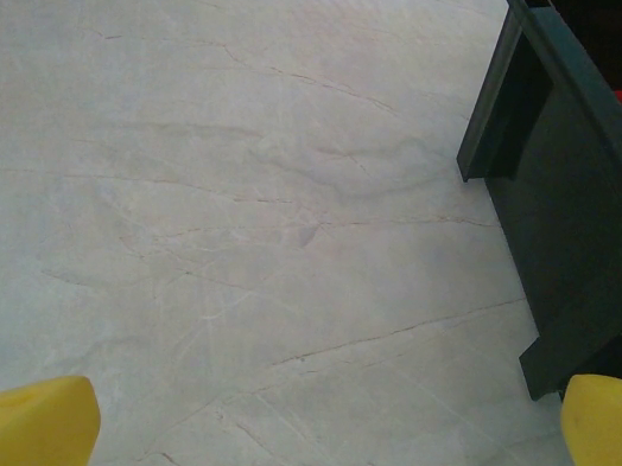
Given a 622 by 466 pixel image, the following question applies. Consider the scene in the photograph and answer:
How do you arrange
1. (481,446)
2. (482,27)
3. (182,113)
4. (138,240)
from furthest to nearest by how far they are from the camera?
(482,27) → (182,113) → (138,240) → (481,446)

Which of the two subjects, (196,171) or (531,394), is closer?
(531,394)

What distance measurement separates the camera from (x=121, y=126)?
0.726ft

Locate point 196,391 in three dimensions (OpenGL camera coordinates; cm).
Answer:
(-3.6, -5.0, -14.8)

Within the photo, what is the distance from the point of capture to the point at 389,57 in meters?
0.254

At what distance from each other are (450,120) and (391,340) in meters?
0.119

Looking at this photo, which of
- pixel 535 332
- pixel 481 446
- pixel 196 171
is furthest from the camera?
pixel 196 171

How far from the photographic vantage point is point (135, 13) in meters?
0.281

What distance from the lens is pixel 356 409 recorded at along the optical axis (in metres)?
0.144

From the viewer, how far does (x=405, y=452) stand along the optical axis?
0.137 m

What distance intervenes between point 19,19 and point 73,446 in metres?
0.283

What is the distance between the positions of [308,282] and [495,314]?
6.8 cm

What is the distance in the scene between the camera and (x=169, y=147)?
213mm

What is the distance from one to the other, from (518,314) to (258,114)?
0.146 metres

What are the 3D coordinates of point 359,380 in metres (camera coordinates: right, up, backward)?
(0.016, -0.047, -0.150)

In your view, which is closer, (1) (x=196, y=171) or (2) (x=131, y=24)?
(1) (x=196, y=171)

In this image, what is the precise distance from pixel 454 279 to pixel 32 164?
0.185 meters

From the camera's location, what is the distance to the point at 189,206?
192 millimetres

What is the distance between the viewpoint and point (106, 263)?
17.7cm

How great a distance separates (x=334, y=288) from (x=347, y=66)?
0.446 ft

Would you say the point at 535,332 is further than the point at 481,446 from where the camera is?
Yes

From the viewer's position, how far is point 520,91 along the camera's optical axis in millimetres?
156

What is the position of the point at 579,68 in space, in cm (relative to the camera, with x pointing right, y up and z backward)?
(7.1, 4.3, -11.9)
